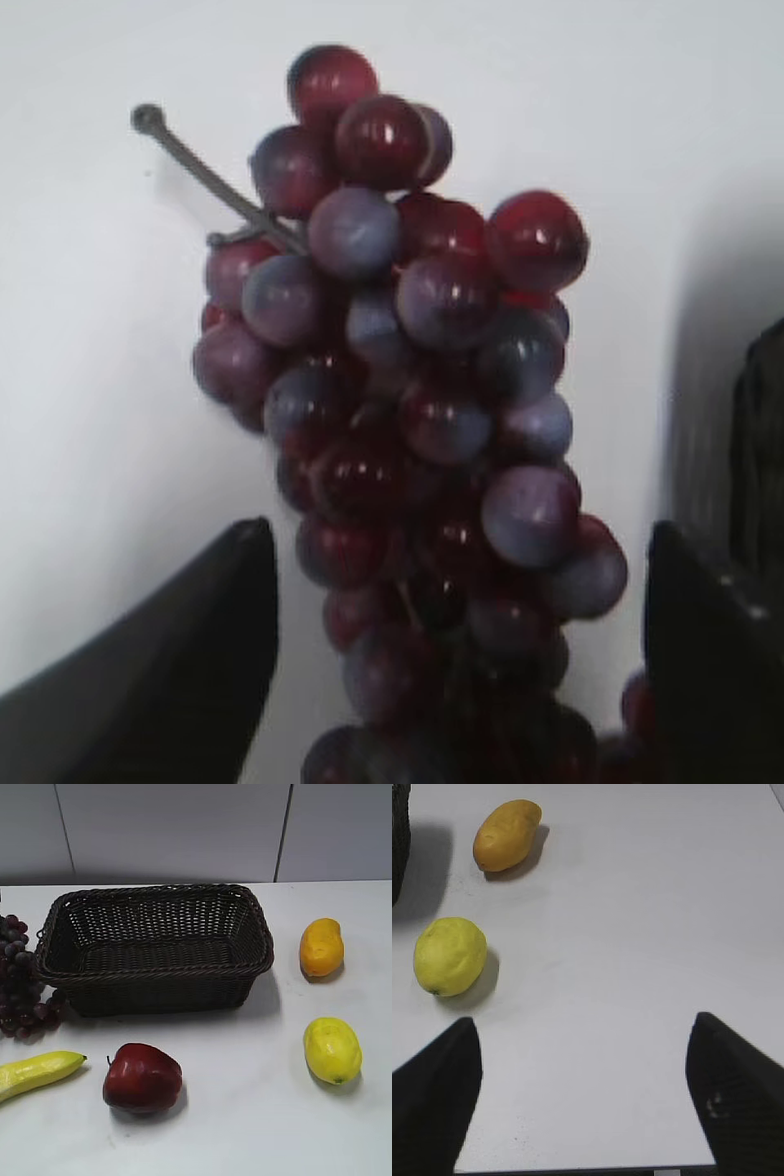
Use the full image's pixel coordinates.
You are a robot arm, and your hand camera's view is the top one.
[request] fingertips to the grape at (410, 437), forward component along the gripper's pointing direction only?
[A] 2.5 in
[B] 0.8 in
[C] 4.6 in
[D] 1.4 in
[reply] D
